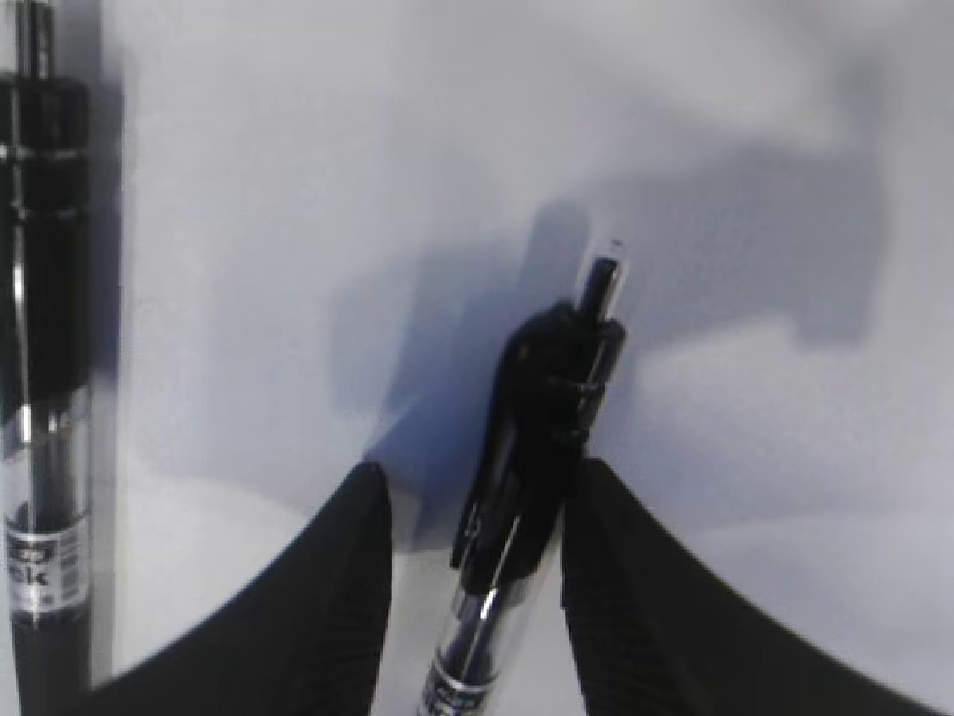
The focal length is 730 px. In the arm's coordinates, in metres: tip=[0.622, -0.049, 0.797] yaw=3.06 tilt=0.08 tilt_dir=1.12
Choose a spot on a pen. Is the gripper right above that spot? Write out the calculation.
Pen: pixel (558, 361)
Spot straight below the gripper: (472, 483)
Gap right in the picture ~ 0.012 m
Gap up in the picture ~ 0.026 m
Picture right, in the arm's axes = (cos(yaw), sin(yaw)) = (cos(3.06), sin(3.06)) = (-0.997, 0.082)
Picture up, in the arm's axes = (-sin(yaw), cos(yaw)) = (-0.082, -0.997)
Move = gap right * picture right + gap up * picture up = 0.012 * (-0.997, 0.082) + 0.026 * (-0.082, -0.997) = (-0.014, -0.025) m
Goal = tip + move = (0.622, -0.049) + (-0.014, -0.025) = (0.608, -0.074) m
Length of the move = sqrt((-0.014)**2 + (-0.025)**2) = 0.029 m
Lined up (within 0.02 m)? 0.029 >= 0.02, so no
